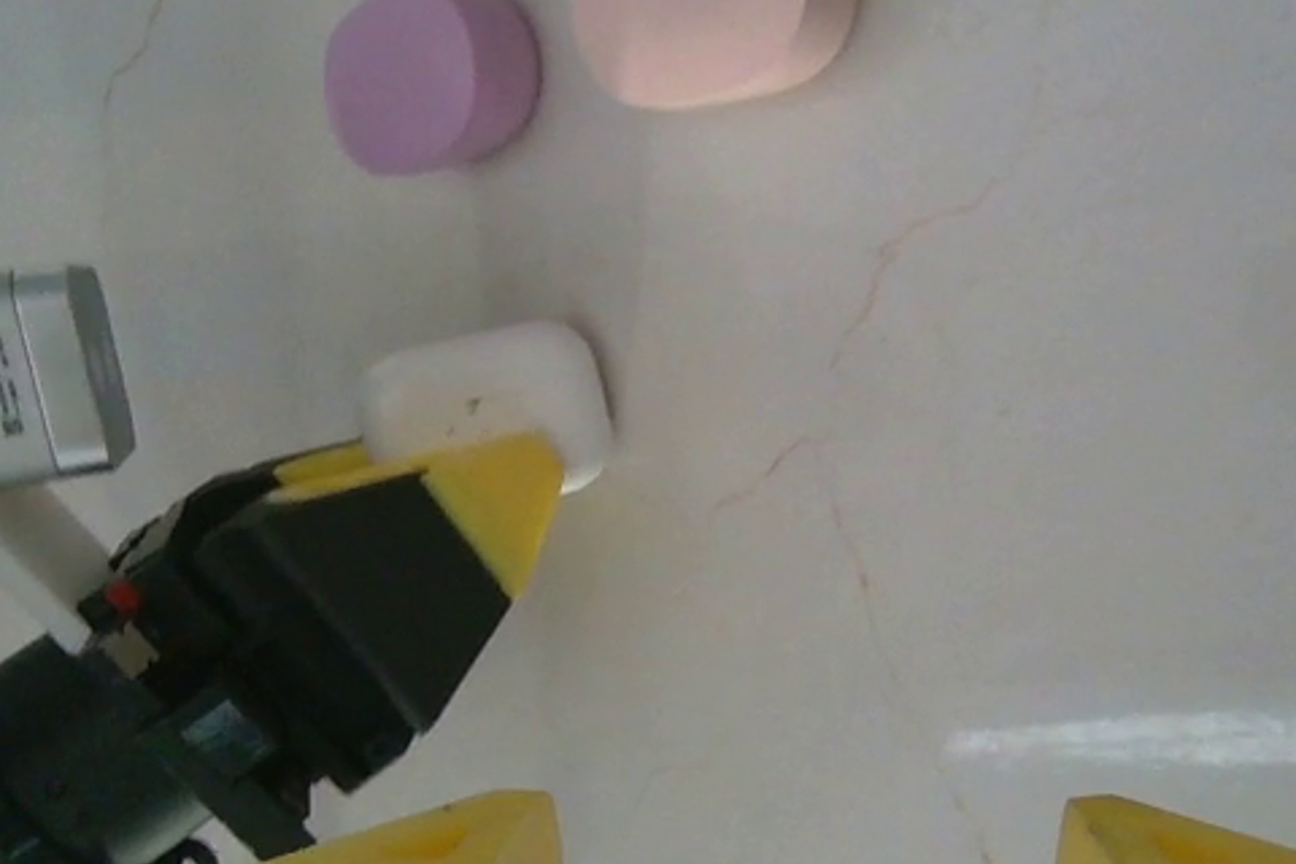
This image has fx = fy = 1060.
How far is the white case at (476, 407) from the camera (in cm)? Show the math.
True size ≈ 5.9 cm
Edges: (363, 407), (608, 407)
Apparent size = 608 - 363 = 245 px
Depth = focal length × true size / apparent size = 1060 × 5.9 / 245 = 25.5 cm
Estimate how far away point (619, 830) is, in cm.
32.7
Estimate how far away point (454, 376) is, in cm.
25.3
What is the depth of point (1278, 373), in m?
0.185
